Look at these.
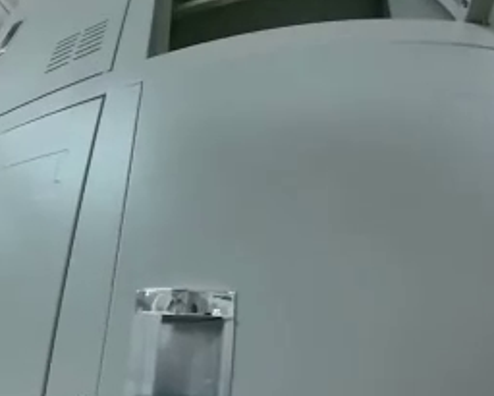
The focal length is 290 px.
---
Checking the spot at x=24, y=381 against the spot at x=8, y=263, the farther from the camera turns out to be the spot at x=8, y=263.
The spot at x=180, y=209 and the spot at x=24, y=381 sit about 11.8 cm from each other.
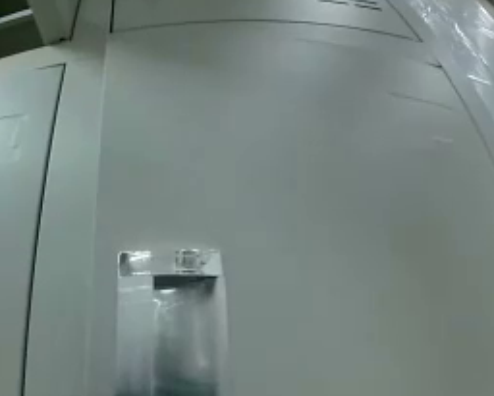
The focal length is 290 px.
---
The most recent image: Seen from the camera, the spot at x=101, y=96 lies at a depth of 16.5 cm.
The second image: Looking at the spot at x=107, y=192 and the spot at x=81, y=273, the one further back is the spot at x=107, y=192.
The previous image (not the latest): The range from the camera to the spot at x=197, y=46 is 20.7 cm.
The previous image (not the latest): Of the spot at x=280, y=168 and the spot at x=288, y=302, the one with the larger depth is the spot at x=280, y=168.
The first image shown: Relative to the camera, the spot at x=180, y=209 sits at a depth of 13.8 cm.
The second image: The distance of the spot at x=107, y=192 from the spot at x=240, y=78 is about 11.0 cm.
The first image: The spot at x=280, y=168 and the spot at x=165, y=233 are 6.1 cm apart.
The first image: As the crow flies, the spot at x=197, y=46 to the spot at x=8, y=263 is 19.7 cm.
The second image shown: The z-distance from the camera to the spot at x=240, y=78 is 18.8 cm.
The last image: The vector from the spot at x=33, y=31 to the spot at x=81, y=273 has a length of 40.8 cm.
